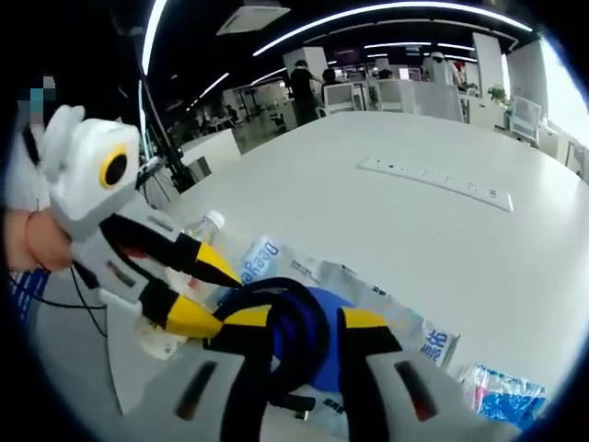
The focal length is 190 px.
- pixel (421, 92) farther than the bottle at pixel (198, 230) by (inches): 22.9
- lens-to-pixel (383, 233) distance (inches): 8.3
- pixel (196, 103) depth from viewpoint (inches): 152.8
- camera depth of pixel (407, 263) (inches): 6.7
- straight-line distance the bottle at pixel (198, 230) to pixel (383, 233) (inches): 9.4
- pixel (375, 136) z-depth (inches): 18.5
